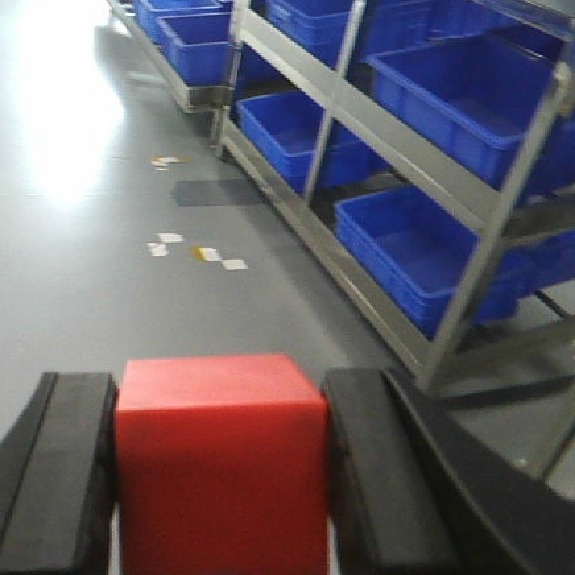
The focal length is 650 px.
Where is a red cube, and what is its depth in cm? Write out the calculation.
Position in the image: (220, 433)
Edge pixels: (118, 465), (325, 463)
Span in the image = √((325 − 118)² + (465 − 463)²) = 207 px
Physical span ≈ 3.2 cm
Distance = focal length × physical span / span in the image = 650 × 3.2 / 207 = 10.0 cm
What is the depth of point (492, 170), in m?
1.283
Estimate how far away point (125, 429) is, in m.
0.100
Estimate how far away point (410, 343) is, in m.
1.539
